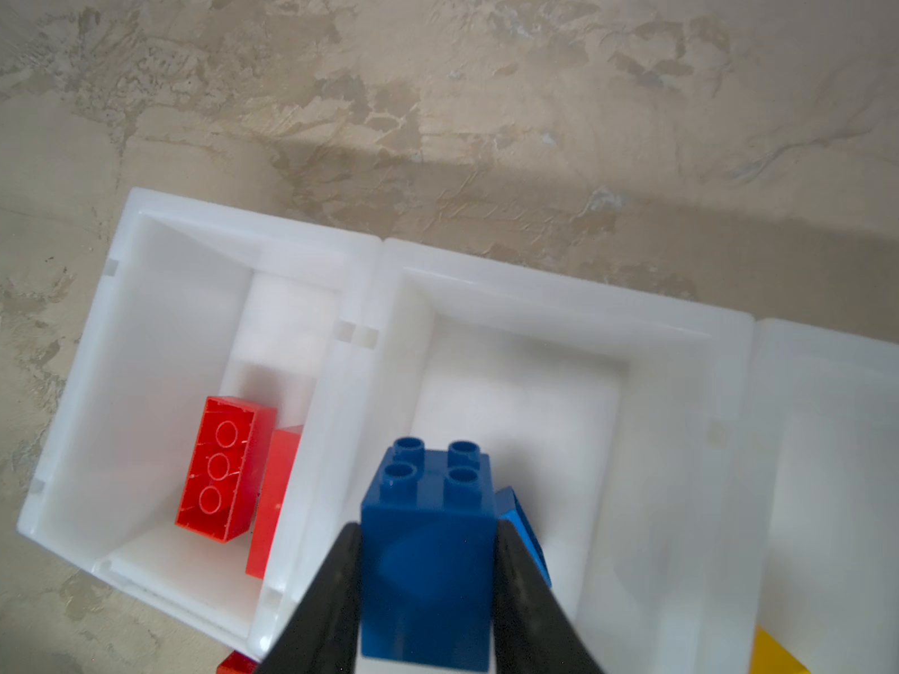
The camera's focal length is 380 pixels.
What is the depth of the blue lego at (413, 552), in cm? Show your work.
Physical size ≈ 2.9 cm
Edge pixels: (362, 550), (493, 557)
Size in the image = √((493 - 362)² + (557 - 550)²) = 131 px
Distance from the camera = focal length · physical size / size in the image = 380 · 2.9 / 131 = 8.4 cm
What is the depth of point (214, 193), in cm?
25.7
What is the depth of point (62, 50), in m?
0.307
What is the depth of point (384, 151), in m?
0.236
